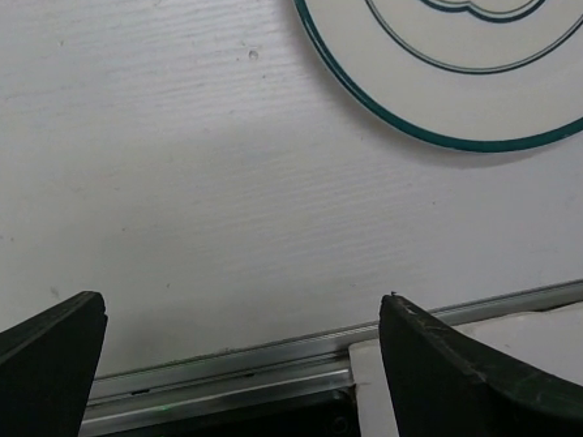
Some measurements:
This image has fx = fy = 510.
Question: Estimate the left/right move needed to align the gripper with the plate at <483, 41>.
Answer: Roughly 10.4 cm to the right.

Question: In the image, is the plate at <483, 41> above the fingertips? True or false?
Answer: True.

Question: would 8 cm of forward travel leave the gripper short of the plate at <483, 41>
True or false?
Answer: true

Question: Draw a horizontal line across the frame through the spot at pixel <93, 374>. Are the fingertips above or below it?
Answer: The fingertips appear above the spot at pixel <93, 374> in the frame.

